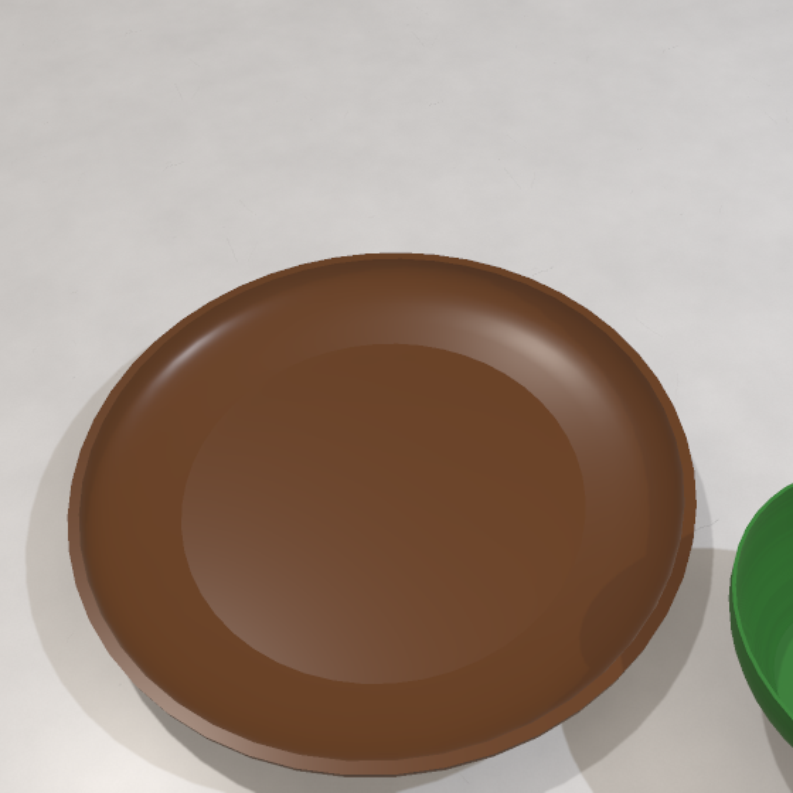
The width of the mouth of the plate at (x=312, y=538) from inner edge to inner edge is 25 cm.
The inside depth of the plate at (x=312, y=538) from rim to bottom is 2 cm.
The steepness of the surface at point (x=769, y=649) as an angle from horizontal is 50 degrees.
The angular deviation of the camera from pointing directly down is 40 degrees.
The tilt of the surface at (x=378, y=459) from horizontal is 0 degrees.
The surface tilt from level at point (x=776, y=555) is 63 degrees.
